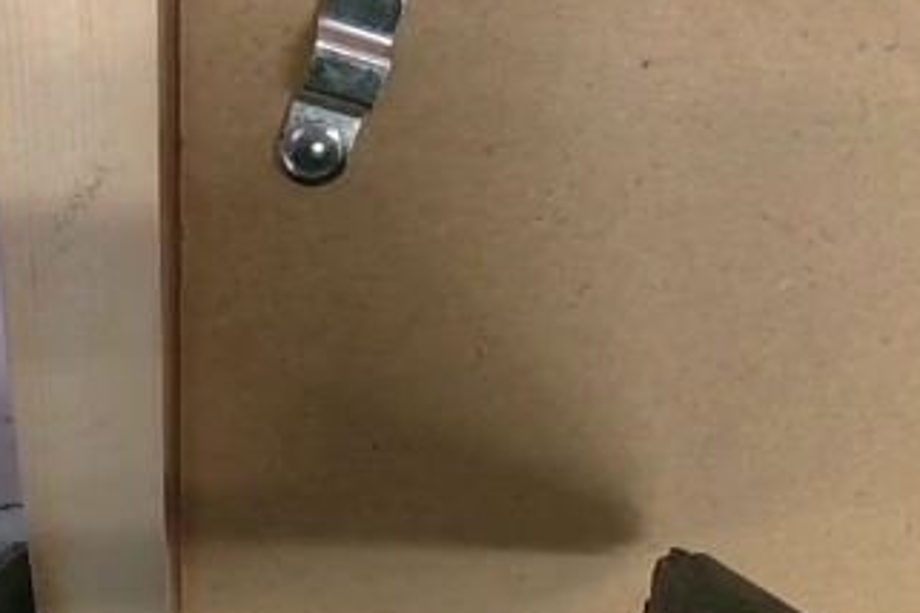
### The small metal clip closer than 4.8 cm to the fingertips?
No

